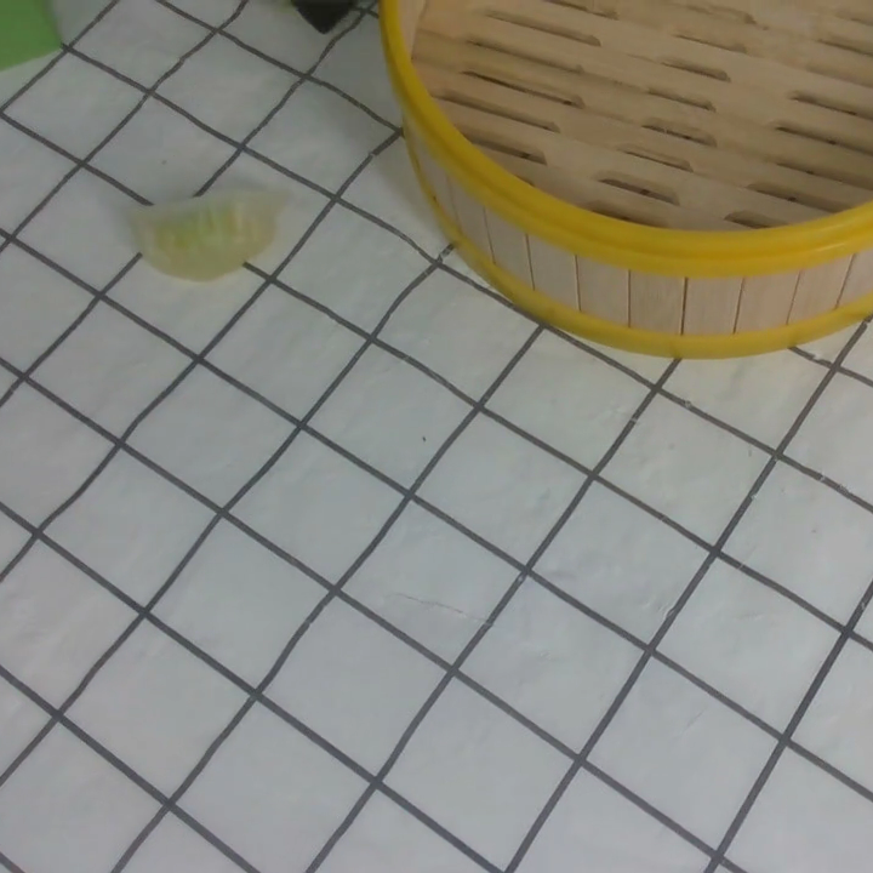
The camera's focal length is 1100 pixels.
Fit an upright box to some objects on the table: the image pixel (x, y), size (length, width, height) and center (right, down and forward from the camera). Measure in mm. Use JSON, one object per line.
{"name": "pale green dumpling", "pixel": [203, 238], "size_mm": [55, 31, 20], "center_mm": [-82, -79, 425]}

